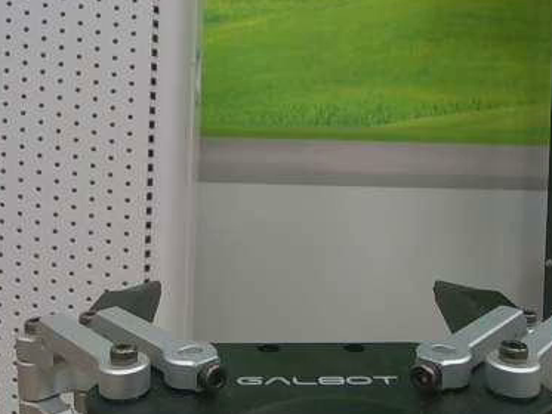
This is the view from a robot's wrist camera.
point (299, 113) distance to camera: 106.5 cm
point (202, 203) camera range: 106.7 cm
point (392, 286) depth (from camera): 110.7 cm
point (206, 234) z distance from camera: 107.9 cm
